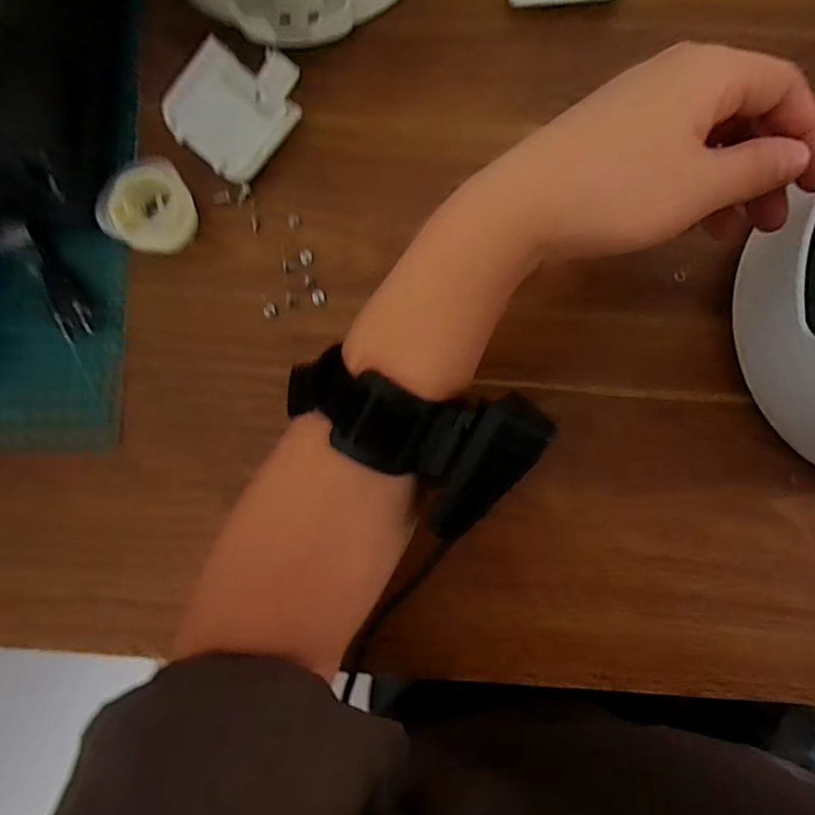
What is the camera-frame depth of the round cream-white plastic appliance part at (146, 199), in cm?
32.4
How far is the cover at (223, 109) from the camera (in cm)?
33.6
